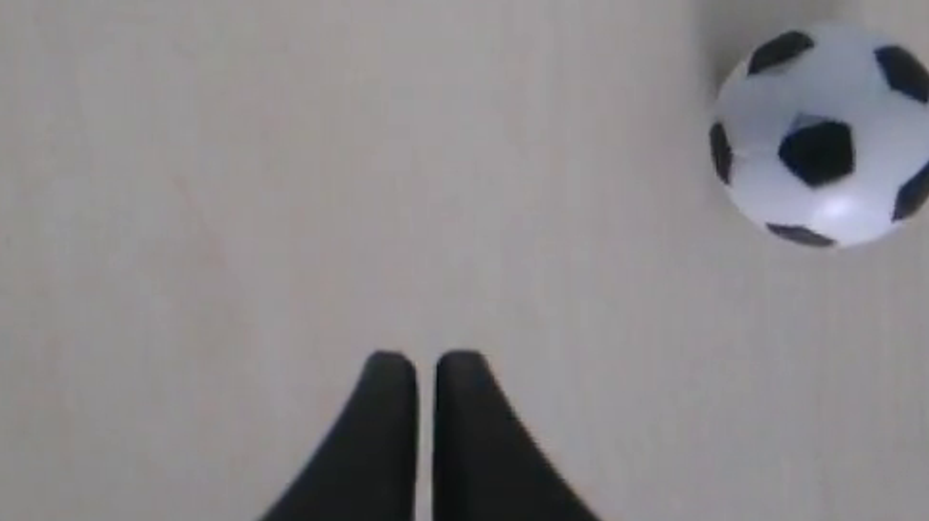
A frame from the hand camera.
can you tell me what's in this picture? a small black and white soccer ball sits on a plain pale surface near the top right, with two dark gripper fingers reaching in from the bottom.
Lateral shift needed to align the end effector with the soccer ball near (830, 136) (centimeters)? No need to be exact. The lateral move that lines the hand up with the soccer ball near (830, 136) is 6 cm right.
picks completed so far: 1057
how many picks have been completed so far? 1057 picks have been completed so far.
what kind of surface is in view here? it's a plain, light greyish-beige surface.
How far must you still advance to be level with the soccer ball near (830, 136) (centimeters)? No need to be exact. Only counting the approach direction, the soccer ball near (830, 136) is forward of the fingertip plane by 3 cm.
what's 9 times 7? 9 times 7 is 63.
vertical distance from gripper axis to the soccer ball near (830, 136) (tool frame) (centimeters)? No need to be exact. Looking through the wrist camera, the vertical separation between the gripper's forward line and the soccer ball near (830, 136) is 3 cm up.
